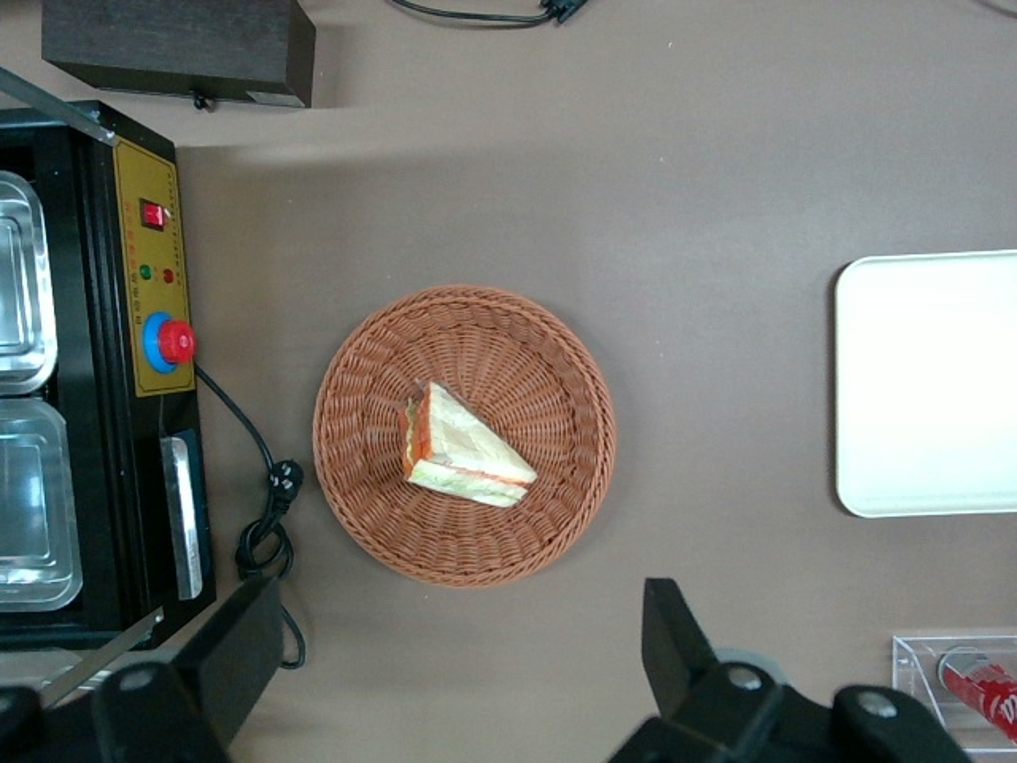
Prompt: Would recording the width of the sandwich at (453,453) in place of the width of the reddish-brown basket at (493,345) underestimate or overestimate the true width of the reddish-brown basket at (493,345)?
Response: underestimate

Prompt: If one were laid flat on top of the other, which could completely hide the other from above, the reddish-brown basket at (493,345) or the sandwich at (453,453)?
Response: the reddish-brown basket

